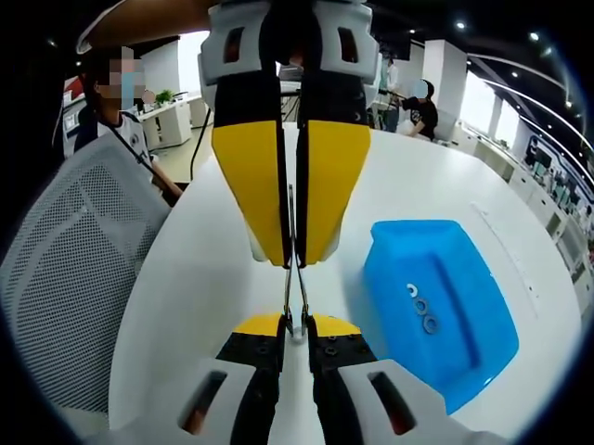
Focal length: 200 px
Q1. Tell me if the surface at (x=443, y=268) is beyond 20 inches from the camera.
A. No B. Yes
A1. A.

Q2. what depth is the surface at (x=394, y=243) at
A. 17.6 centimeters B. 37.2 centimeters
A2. A.

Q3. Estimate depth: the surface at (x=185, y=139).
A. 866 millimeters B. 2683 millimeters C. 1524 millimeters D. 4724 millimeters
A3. B.

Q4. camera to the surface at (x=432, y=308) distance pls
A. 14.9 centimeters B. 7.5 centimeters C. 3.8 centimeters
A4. A.

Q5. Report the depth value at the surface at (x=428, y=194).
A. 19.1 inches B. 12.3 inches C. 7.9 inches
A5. B.

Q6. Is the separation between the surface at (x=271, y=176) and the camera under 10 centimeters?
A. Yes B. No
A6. A.

